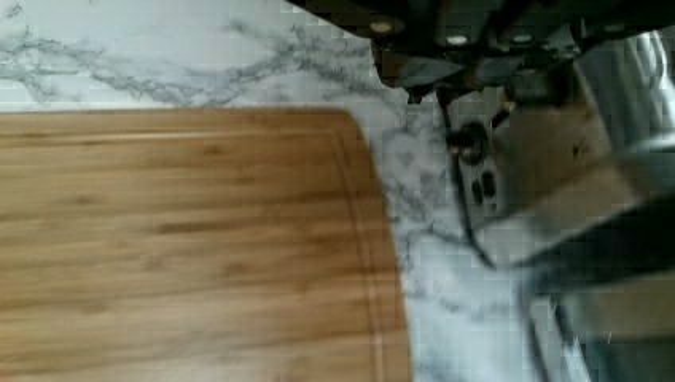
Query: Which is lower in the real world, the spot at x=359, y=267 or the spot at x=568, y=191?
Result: spot at x=359, y=267
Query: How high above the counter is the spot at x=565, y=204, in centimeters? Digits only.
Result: 12.0
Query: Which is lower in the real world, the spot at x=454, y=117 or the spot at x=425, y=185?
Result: spot at x=425, y=185
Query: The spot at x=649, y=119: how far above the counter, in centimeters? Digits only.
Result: 17.3
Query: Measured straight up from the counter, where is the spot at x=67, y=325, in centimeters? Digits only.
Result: 1.9
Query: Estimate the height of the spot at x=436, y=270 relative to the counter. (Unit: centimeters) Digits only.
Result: 0.0
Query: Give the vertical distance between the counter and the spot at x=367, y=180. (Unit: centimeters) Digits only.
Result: 1.7
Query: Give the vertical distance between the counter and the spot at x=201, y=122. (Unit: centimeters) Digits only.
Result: 1.9
